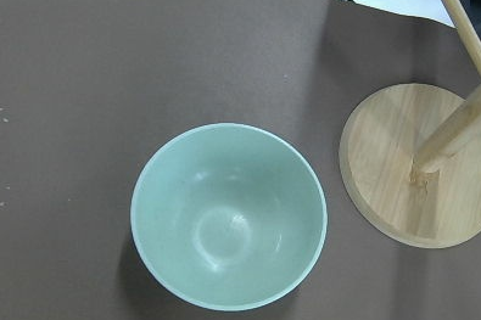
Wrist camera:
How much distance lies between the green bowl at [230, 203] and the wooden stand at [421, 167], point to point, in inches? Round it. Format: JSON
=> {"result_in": 6}
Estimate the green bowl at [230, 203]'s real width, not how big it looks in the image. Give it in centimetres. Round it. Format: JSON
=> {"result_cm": 13}
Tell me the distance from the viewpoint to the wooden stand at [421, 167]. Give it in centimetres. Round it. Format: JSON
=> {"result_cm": 47}
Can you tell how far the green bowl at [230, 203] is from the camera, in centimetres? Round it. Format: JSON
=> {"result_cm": 43}
